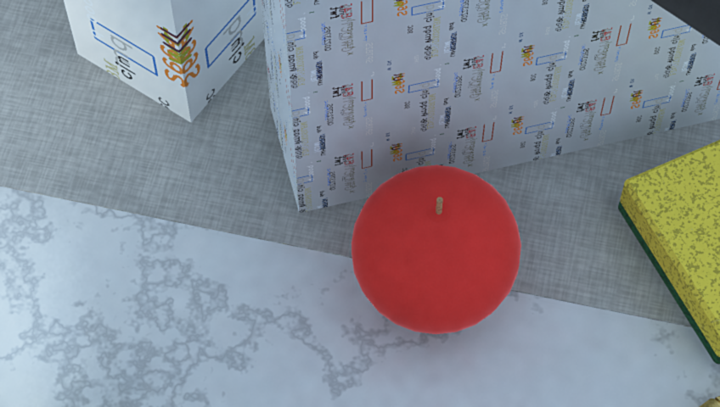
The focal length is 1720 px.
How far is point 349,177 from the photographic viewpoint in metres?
0.76

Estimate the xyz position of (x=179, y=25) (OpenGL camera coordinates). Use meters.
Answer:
(-0.078, 0.076, -0.737)

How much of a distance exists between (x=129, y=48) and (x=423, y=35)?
0.541 ft

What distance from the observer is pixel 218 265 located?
767 millimetres

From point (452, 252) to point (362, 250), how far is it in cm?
4.0

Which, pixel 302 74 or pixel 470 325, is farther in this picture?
pixel 470 325

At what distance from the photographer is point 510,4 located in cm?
67.5

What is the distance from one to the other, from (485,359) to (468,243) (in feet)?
0.23

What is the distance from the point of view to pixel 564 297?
75.8 centimetres

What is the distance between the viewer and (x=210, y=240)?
774mm

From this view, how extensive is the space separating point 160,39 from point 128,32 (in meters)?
0.02

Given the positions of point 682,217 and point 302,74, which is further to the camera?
point 682,217

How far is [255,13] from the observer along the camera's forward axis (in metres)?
0.80

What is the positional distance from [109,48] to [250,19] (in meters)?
0.07

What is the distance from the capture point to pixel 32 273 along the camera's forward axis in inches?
30.14

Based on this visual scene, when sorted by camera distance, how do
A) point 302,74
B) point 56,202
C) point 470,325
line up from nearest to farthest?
point 302,74, point 470,325, point 56,202

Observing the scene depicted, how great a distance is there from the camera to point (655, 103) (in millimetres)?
774

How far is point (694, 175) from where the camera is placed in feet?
2.49

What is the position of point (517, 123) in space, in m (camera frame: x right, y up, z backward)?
(0.070, 0.035, -0.758)

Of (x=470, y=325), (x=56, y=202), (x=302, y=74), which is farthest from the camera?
(x=56, y=202)

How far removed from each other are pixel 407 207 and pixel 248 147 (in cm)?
11.8

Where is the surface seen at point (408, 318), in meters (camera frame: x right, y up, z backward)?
(0.020, -0.048, -0.714)
